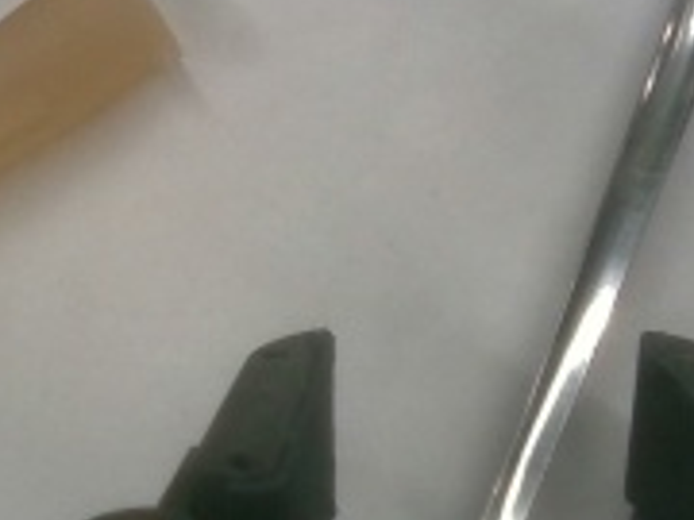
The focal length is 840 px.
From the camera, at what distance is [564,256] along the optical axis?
0.416 feet

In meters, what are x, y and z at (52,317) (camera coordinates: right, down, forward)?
(-0.047, 0.009, 0.137)

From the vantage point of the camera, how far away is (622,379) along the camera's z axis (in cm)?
12.0

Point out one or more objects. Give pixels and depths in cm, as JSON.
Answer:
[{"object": "steel spoon", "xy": [614, 244], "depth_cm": 12.6}]

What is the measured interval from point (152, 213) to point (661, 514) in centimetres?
9.2

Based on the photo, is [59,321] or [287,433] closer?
[287,433]

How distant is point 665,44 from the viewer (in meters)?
0.135

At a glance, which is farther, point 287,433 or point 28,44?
point 28,44

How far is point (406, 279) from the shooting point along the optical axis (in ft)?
0.425

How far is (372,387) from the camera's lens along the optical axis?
0.411 ft

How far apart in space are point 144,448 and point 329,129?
58 millimetres

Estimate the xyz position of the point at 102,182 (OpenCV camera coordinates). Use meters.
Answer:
(-0.040, -0.012, 0.143)

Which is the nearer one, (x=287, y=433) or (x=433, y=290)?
(x=287, y=433)

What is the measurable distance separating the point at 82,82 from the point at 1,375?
47 mm

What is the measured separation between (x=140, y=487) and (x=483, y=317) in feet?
0.189

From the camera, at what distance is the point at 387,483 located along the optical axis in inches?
4.74

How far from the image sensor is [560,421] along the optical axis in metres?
0.119

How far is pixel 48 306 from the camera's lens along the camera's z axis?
138 millimetres
